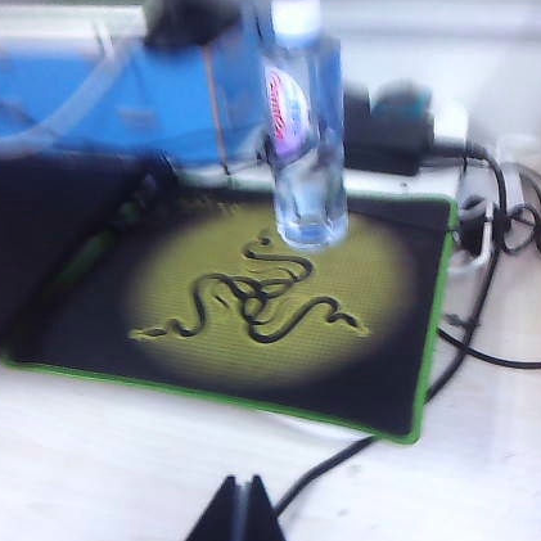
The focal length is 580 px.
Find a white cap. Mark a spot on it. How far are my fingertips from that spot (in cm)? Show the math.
Where the fingertips would meet: pixel (241, 477), depth ~ 9.6 cm
White cap: pixel (296, 10), depth ~ 37.3 cm
Ahead = object depth - fingertip depth = 37.3 - 9.6 = 27.7 cm
Right of the fingertips ~ 0.9 cm
Down from the fingertips ~ -18.9 cm
Distance = sqrt(ahead**2 + right**2 + down**2) = sqrt(27.7**2 + 0.9**2 + (-18.9)**2) = 33.5 cm
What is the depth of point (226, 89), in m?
0.565
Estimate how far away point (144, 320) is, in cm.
41.3
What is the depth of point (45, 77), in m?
0.585
